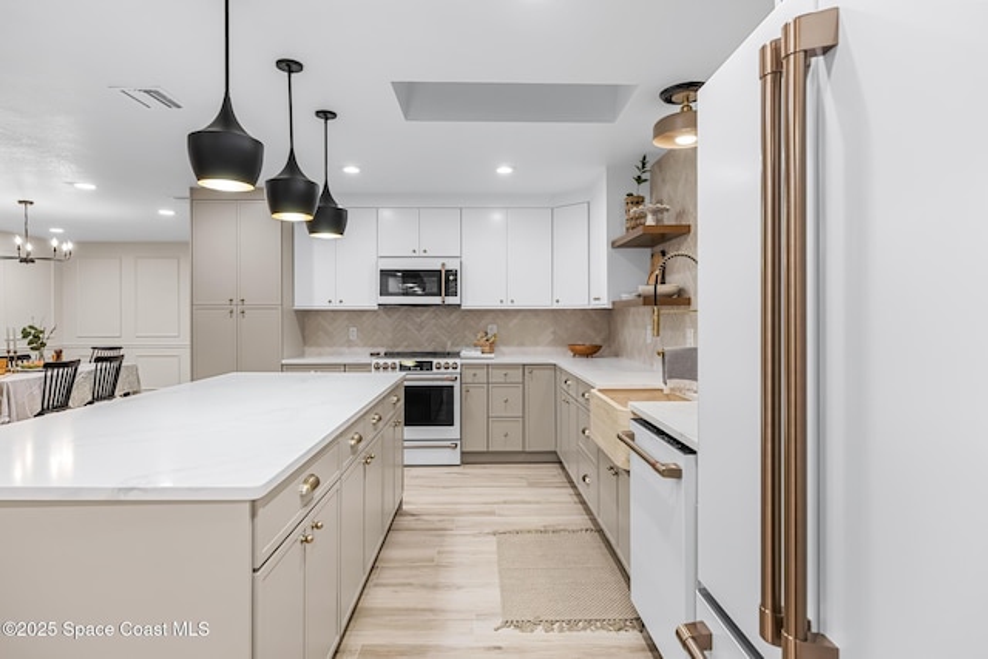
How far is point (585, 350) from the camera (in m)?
5.020
